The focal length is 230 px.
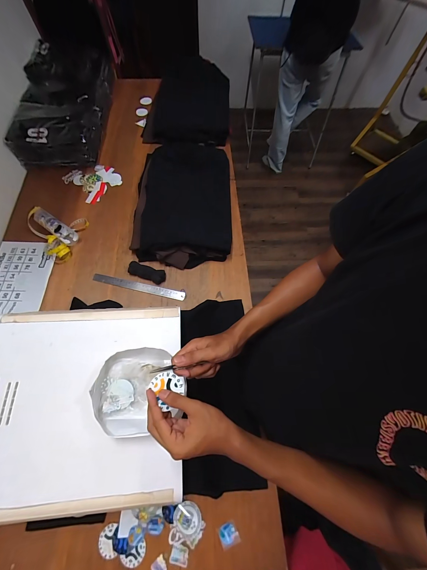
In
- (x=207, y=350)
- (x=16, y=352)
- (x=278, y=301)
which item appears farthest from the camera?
(x=16, y=352)

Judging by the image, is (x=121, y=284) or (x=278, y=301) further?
(x=121, y=284)

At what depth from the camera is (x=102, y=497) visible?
441 mm

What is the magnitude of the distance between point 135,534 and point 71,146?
1.230 metres

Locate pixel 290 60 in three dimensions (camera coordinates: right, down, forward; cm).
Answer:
(49.2, -143.0, 144.3)

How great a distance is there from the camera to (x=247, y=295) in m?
0.779

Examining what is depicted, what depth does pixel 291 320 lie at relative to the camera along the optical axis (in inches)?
17.75

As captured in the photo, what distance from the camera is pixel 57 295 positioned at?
2.504 feet

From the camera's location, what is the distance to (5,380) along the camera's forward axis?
1.655 feet

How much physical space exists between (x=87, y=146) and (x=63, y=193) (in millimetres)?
215

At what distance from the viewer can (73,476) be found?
45.2 centimetres

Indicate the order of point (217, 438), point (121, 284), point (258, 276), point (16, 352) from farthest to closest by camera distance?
point (258, 276)
point (121, 284)
point (16, 352)
point (217, 438)

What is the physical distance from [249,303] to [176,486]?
0.500 meters

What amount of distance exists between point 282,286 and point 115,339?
1.335ft

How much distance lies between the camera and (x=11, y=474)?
44.2 centimetres

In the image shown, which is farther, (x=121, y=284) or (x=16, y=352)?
(x=121, y=284)

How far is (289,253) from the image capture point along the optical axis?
1.797m

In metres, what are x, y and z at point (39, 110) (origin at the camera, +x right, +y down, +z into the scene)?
(-0.703, -0.709, 0.917)

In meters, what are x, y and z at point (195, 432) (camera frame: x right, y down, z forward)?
(-0.025, 0.212, 0.328)

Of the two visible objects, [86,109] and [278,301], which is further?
[86,109]

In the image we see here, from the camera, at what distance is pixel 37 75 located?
985mm

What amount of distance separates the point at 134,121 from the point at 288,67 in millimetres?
1152

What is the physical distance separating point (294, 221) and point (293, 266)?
0.427 metres
